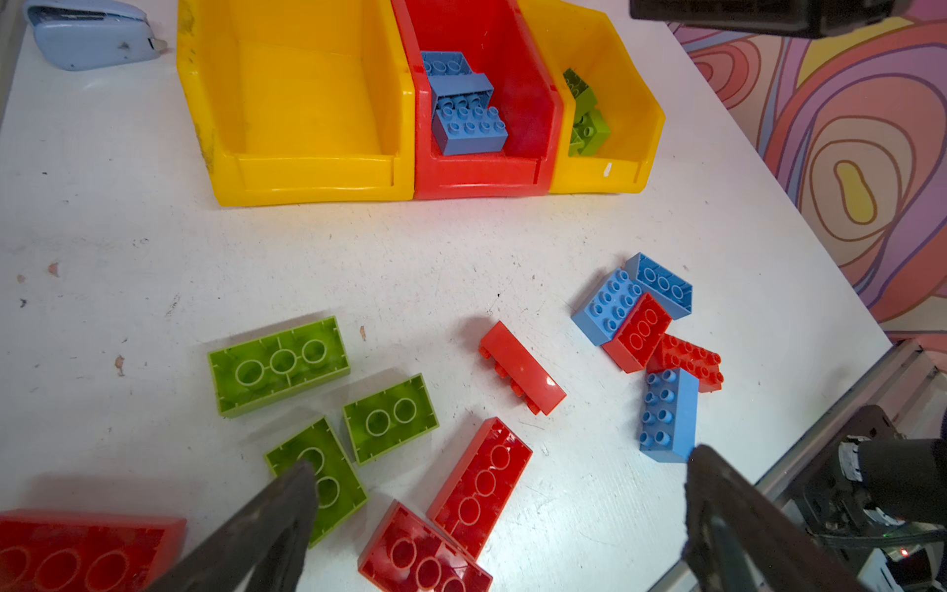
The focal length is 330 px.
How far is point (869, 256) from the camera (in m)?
0.505
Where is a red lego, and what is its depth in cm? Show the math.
Position in the image: (468, 504)
Edge pixels: (454, 469), (506, 501)
Span in pixels = sqrt((506 - 454)^2 + (501 - 469)^2) = 61 px
Real span: about 3.5 cm
Distance from the camera = focal length * real span / span in pixels = 330 * 3.5 / 61 = 18.9 cm
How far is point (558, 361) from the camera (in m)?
0.267
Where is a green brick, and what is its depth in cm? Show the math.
Position in the image: (261, 371)
Edge pixels: (268, 336), (286, 397)
Span in pixels = sqrt((286 - 268)^2 + (397 - 336)^2) = 64 px
Real span: about 3.4 cm
Distance from the camera = focal length * real span / span in pixels = 330 * 3.4 / 64 = 17.5 cm
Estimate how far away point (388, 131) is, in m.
0.250
